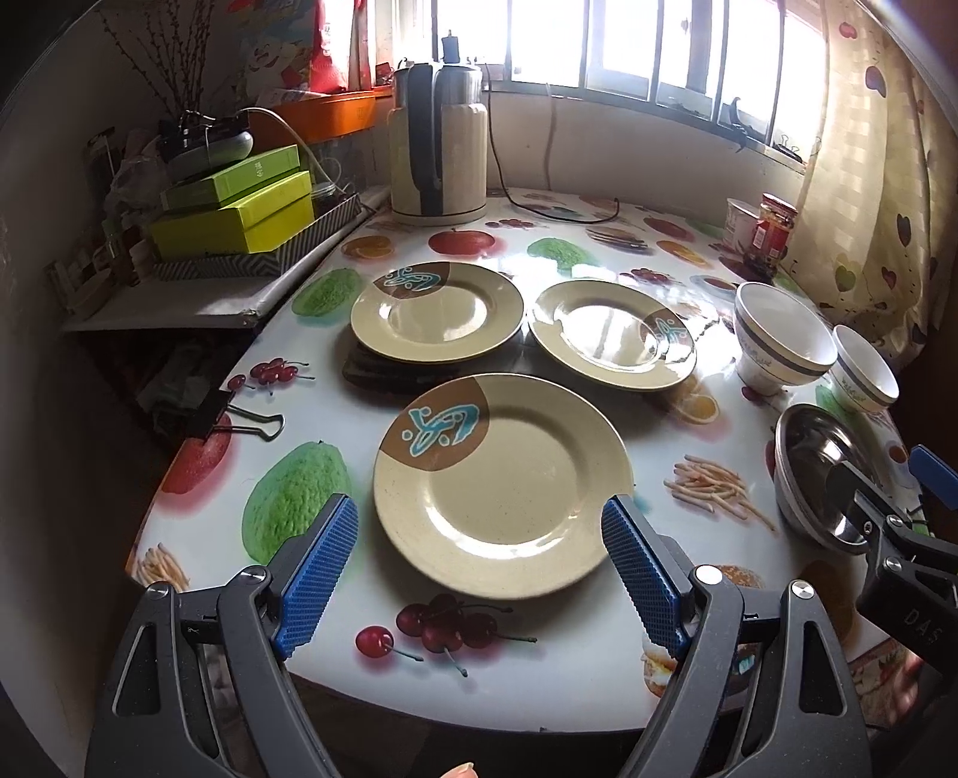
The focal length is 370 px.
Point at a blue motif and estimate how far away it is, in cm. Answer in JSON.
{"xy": [464, 417], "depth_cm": 23.7}
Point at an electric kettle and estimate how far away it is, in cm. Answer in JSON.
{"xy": [437, 122], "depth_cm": 33.9}
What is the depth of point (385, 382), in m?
0.268
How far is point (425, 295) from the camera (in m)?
0.328
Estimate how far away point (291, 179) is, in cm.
39.3
